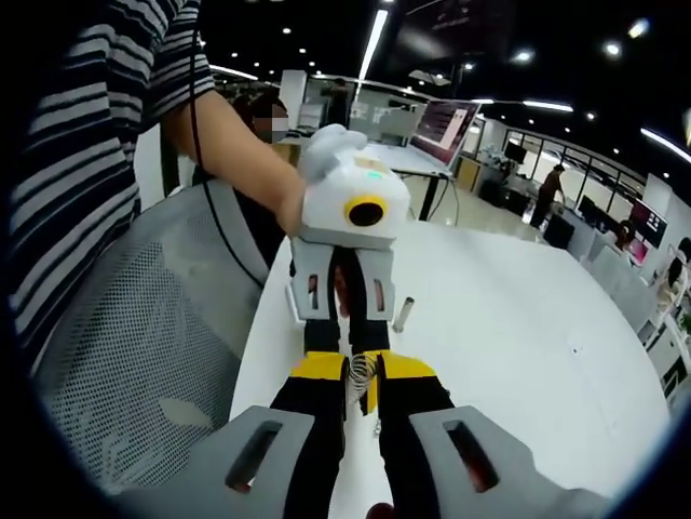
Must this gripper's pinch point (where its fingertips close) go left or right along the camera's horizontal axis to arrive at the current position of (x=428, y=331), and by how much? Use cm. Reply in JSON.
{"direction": "right", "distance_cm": 10.4}

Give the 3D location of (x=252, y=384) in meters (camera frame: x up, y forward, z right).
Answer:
(-0.138, 0.204, -0.111)

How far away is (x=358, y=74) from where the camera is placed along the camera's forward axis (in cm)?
411.5

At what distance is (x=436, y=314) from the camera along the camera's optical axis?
0.344 metres

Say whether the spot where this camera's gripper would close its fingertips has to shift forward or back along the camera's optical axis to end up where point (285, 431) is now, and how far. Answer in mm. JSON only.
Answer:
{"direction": "back", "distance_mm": 77}

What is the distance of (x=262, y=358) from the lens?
236mm

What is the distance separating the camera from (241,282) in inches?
11.93

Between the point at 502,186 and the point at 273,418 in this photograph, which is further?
the point at 502,186

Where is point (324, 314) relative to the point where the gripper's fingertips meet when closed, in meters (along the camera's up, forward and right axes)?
(0.023, 0.028, -0.024)

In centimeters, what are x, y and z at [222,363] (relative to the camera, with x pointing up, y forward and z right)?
(-12.9, 22.5, -16.0)

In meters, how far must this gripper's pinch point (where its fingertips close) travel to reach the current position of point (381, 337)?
0.037

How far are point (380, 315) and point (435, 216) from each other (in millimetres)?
2887

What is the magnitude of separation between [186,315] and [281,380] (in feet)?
0.427

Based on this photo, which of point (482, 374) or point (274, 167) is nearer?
point (274, 167)

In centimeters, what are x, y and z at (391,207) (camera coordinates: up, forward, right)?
(3.2, 14.1, 2.4)

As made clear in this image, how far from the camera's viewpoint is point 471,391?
0.743 feet

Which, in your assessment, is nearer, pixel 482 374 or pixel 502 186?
pixel 482 374

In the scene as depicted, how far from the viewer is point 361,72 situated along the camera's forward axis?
408.2cm

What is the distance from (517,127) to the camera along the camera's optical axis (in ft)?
13.239

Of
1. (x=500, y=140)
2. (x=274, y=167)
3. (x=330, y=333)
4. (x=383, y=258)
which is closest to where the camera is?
(x=330, y=333)

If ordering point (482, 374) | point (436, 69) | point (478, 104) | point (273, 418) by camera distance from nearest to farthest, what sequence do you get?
point (273, 418) → point (482, 374) → point (478, 104) → point (436, 69)

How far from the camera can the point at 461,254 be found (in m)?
0.528

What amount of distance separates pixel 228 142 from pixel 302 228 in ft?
0.496

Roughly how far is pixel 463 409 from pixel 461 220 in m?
3.192

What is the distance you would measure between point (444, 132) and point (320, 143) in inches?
26.24

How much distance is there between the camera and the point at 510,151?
332.8 cm

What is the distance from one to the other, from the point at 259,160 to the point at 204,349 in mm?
221
